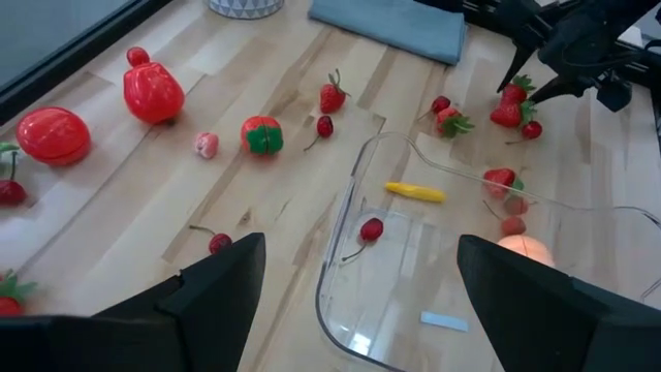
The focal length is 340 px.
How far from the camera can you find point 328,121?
385 millimetres

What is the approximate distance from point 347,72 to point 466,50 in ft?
0.680

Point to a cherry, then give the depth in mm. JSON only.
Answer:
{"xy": [371, 229], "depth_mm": 325}

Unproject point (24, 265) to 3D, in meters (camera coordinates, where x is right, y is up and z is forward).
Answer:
(-0.265, -0.065, 0.284)

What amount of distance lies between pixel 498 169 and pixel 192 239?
0.335m

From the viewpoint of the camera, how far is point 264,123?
34.3 centimetres

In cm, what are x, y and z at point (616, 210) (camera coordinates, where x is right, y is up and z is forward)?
(34.0, -2.5, 39.7)

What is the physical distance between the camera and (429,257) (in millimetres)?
335

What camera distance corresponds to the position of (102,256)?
29.6 cm

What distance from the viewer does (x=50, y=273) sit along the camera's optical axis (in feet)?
0.930

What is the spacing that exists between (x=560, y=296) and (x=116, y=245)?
0.341 meters

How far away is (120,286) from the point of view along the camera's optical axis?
285 millimetres

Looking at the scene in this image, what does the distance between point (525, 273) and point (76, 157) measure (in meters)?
0.398

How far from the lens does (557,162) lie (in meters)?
0.425

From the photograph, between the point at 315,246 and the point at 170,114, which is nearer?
the point at 315,246

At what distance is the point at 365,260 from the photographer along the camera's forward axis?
0.325 meters

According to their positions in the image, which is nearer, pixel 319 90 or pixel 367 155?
pixel 367 155

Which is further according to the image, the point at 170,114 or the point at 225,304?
the point at 170,114
